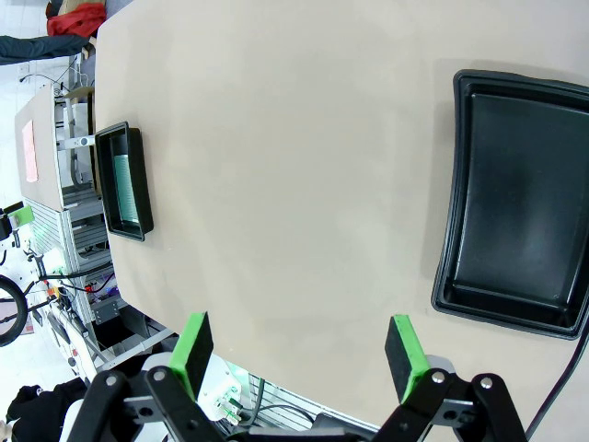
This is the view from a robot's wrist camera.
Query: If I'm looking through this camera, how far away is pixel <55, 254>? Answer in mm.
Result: Relative to the camera, pixel <55, 254> sits at a depth of 1316 millimetres.
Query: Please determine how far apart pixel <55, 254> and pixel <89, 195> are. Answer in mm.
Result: The distance of pixel <55, 254> from pixel <89, 195> is about 540 millimetres.
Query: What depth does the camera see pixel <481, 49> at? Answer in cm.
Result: The camera sees pixel <481, 49> at a depth of 20.3 centimetres.
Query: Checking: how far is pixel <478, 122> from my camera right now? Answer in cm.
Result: Seen from the camera, pixel <478, 122> lies at a depth of 22.2 centimetres.
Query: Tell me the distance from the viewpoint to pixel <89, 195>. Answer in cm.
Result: The distance from the camera to pixel <89, 195> is 173.6 centimetres.
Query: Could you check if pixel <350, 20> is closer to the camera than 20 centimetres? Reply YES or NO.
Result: NO
